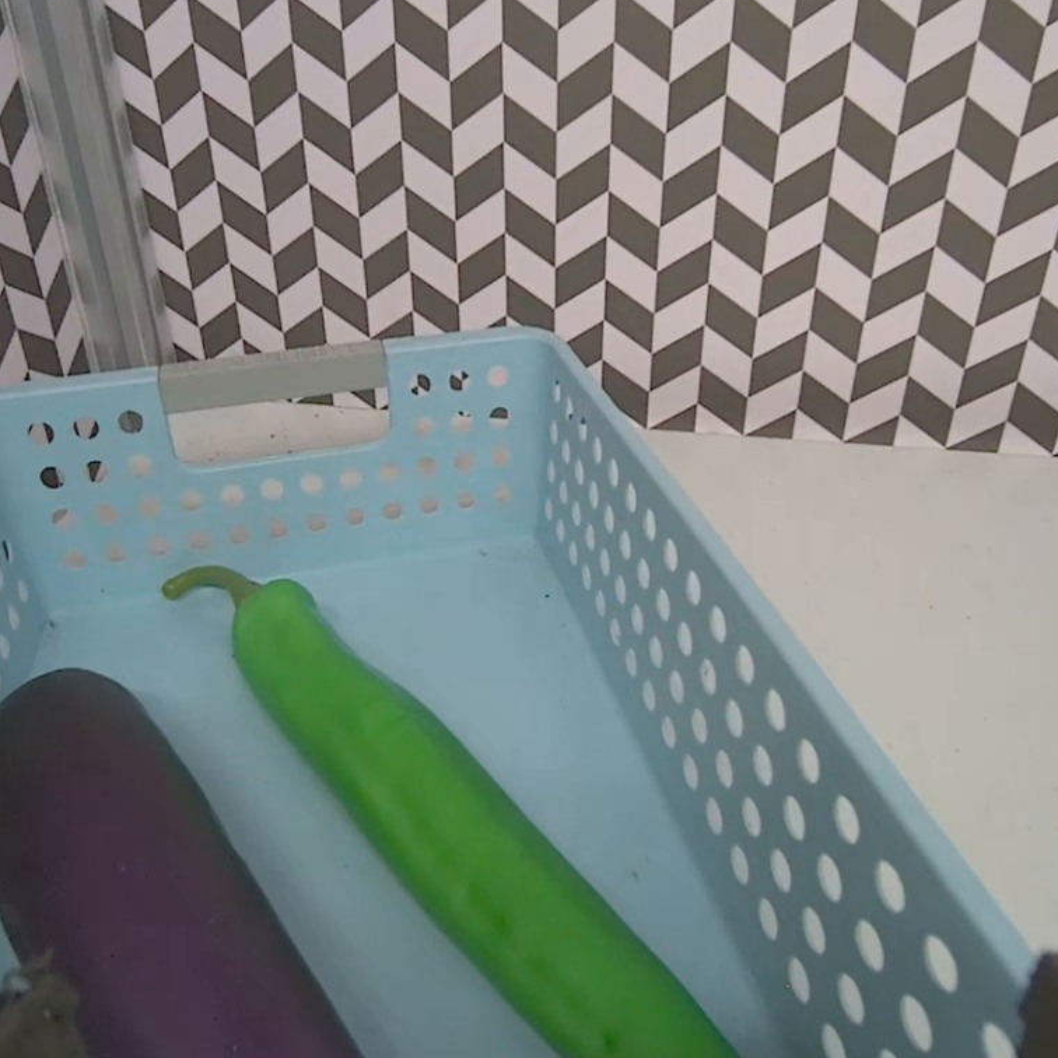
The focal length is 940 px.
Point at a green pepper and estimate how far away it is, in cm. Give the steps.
Pixel: (461, 858)
Endpoints: (461, 952), (564, 858)
Span in pixels = √((564 - 461)² + (952 - 858)²) = 139 px
Physical span ≈ 3.2 cm
Depth = focal length × physical span / span in pixels = 940 × 3.2 / 139 = 21.6 cm
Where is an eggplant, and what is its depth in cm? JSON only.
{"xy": [185, 917], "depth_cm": 20.2}
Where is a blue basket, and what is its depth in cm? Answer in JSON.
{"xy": [679, 714], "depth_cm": 26.2}
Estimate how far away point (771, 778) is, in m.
0.21
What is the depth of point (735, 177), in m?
0.43
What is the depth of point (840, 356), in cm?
45.7
